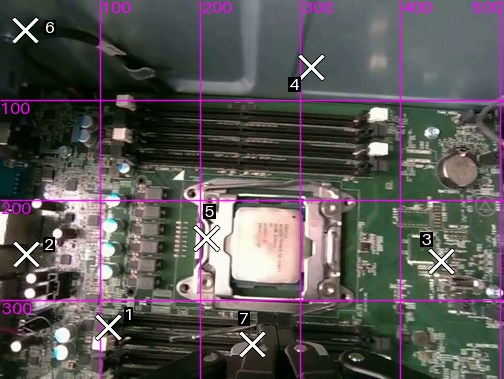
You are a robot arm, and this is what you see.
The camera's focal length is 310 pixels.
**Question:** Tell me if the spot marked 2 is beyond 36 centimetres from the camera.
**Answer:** nope

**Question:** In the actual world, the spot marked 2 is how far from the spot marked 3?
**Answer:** 24.8 centimetres

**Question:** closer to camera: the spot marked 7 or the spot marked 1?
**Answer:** the spot marked 7

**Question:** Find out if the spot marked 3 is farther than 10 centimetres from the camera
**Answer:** yep

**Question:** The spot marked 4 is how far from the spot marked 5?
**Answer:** 11.0 centimetres

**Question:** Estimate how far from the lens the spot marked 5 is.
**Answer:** 18.1 centimetres

